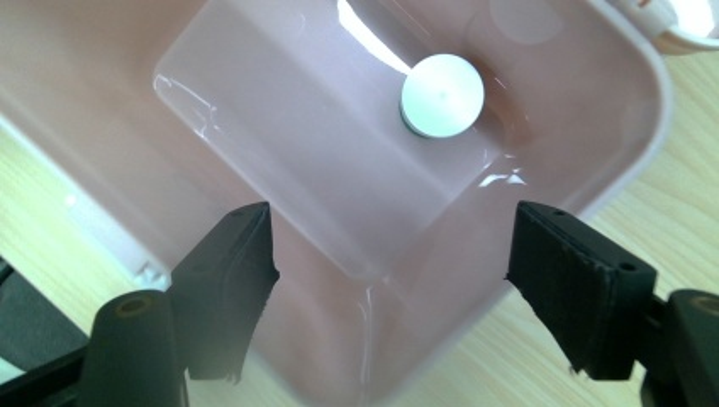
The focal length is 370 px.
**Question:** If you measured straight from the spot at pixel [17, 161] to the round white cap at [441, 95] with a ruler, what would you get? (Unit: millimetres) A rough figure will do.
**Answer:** Just about 293 mm.

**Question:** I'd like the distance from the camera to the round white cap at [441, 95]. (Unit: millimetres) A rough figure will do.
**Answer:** About 182 mm.

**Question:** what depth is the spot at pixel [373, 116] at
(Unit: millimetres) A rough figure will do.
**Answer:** I'd estimate 237 mm.

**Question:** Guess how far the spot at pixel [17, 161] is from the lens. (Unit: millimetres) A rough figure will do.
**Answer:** It's roughly 258 mm from the lens.

